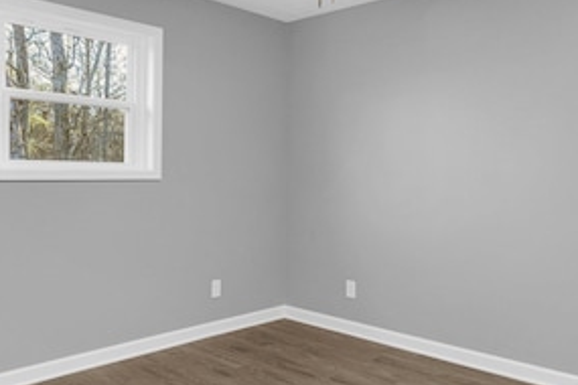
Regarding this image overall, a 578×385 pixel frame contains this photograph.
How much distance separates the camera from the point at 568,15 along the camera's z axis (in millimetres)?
3269

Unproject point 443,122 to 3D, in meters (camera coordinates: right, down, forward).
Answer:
(1.06, -0.49, 3.84)

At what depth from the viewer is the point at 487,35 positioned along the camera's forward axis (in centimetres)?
360

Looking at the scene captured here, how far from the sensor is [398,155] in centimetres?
407

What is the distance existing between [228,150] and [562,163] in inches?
91.7

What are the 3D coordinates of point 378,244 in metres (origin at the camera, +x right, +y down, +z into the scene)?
(0.67, 0.39, 4.19)

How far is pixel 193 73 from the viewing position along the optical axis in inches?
159

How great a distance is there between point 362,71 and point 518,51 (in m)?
1.18

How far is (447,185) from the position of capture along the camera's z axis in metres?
3.82

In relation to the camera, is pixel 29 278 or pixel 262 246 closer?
pixel 29 278

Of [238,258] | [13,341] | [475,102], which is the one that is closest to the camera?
[13,341]

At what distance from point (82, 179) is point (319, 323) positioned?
2236 millimetres

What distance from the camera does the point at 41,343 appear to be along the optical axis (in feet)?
10.6

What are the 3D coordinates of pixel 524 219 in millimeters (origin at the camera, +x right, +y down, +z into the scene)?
(1458, 165, 3474)

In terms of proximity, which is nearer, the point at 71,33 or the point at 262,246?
the point at 71,33

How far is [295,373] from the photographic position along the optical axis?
3.47 m

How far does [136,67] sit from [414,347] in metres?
2.79

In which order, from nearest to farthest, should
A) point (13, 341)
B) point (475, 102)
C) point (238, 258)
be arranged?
point (13, 341) → point (475, 102) → point (238, 258)

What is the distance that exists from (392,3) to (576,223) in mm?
2004

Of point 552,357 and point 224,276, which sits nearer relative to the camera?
point 552,357

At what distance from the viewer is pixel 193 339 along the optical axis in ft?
13.3

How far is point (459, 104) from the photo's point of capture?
3.75m

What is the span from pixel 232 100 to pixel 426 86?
4.87 feet
